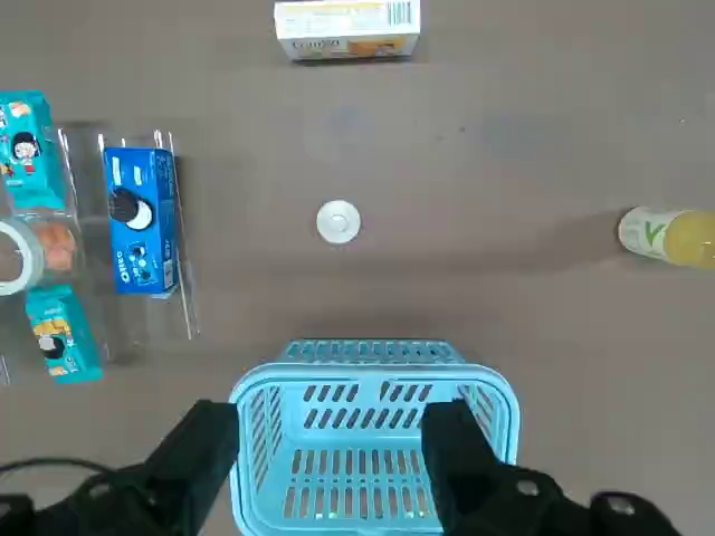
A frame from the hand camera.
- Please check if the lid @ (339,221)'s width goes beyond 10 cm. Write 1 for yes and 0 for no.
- 0
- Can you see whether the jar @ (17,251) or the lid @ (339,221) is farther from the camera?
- The lid.
